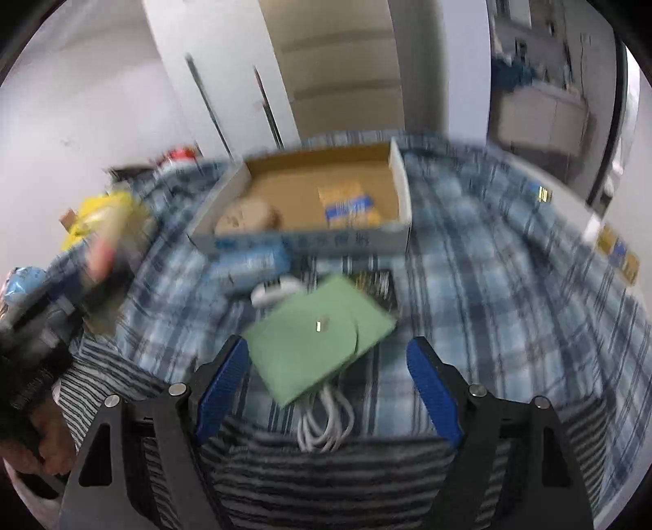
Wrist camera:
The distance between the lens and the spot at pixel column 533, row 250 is 19.5 cm.
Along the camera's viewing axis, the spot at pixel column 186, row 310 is 24.5 cm out.
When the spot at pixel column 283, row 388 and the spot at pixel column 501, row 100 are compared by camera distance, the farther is the spot at pixel column 501, row 100.
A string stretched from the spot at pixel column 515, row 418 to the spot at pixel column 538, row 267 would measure 21.3 cm.
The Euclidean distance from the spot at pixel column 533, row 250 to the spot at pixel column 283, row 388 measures 26.8 cm.
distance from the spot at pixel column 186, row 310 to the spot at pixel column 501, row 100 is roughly 156.2 cm
